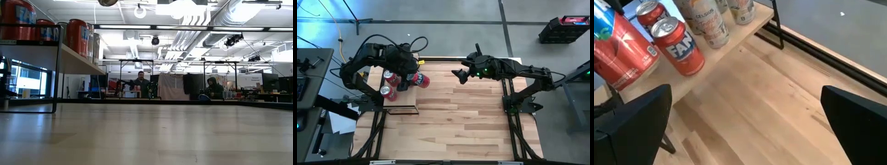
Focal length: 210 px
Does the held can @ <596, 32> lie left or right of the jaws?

Left.

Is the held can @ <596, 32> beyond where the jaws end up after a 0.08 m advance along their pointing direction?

Yes.

